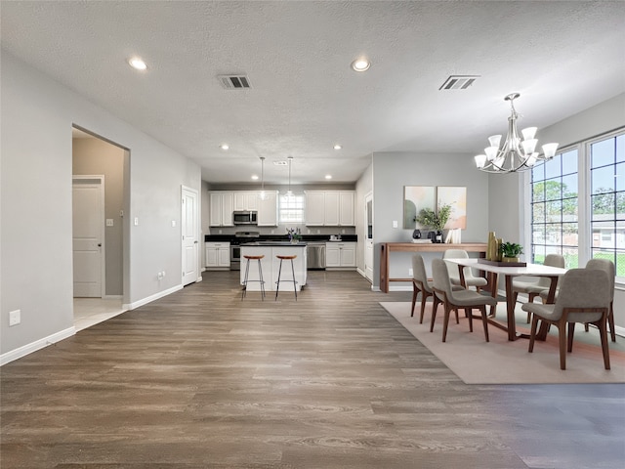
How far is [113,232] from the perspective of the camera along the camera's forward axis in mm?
4902

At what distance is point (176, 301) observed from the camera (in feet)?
15.7

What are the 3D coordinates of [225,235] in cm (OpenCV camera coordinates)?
(-268, 4, 890)

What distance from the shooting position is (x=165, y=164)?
533 cm

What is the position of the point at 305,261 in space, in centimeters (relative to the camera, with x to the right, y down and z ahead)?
(-16, 57, 616)

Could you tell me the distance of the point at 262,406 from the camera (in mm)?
1849

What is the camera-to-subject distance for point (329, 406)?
1.85 metres

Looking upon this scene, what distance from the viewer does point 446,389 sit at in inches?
81.5

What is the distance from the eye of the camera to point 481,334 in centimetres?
326

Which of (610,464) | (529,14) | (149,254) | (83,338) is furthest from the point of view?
(149,254)

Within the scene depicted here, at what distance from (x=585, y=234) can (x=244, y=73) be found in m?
4.64

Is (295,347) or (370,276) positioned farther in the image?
(370,276)

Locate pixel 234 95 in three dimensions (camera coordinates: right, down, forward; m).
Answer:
(-0.89, -1.60, 3.34)

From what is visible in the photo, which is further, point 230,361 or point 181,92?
point 181,92

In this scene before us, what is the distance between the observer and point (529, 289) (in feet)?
11.7

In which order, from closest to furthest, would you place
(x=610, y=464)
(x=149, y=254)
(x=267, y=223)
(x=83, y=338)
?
(x=610, y=464) → (x=83, y=338) → (x=149, y=254) → (x=267, y=223)

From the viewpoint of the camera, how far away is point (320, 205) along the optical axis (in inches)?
357

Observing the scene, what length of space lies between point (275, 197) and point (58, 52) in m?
6.61

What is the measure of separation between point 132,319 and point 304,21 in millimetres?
3872

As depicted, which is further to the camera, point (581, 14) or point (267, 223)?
point (267, 223)

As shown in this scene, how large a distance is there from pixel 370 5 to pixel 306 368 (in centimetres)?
275

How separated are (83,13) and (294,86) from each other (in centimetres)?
179

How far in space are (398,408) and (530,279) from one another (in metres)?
4.10
